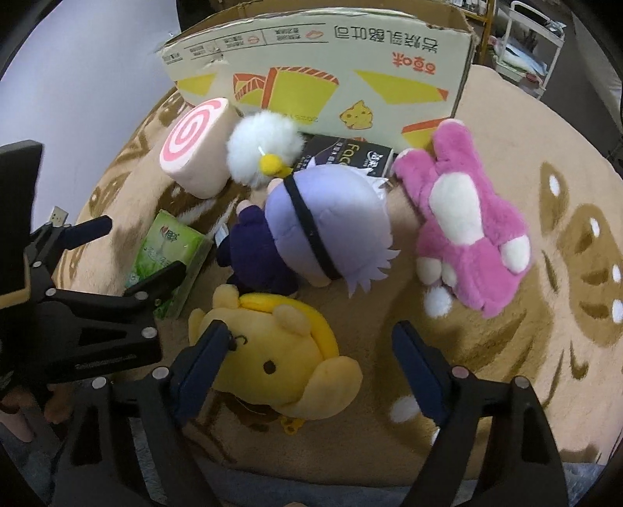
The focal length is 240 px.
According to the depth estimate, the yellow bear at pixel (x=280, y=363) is 10.4 cm from the camera.
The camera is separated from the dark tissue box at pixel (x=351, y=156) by 15.7 cm.
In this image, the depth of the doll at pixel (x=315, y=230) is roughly 11.5 cm.
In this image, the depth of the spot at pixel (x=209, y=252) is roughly 18.3 cm.
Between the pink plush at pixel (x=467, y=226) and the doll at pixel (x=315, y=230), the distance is 8.4 cm.
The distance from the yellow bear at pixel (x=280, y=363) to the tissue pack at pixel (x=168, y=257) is 11.8 cm.
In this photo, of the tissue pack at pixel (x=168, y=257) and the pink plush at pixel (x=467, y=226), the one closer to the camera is the pink plush.
